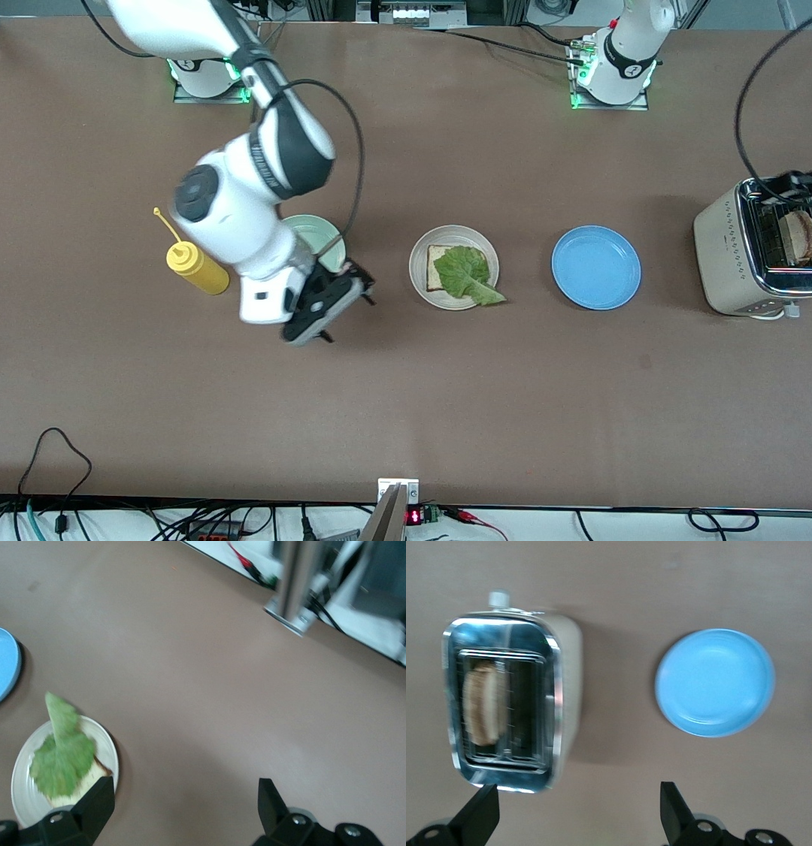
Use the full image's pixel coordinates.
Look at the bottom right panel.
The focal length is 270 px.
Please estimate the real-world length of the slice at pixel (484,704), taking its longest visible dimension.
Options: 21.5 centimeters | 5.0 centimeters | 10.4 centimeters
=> 10.4 centimeters
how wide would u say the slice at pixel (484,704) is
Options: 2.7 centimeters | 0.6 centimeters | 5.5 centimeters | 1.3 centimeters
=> 5.5 centimeters
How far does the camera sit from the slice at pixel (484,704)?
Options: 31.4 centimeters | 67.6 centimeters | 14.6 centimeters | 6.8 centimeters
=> 31.4 centimeters
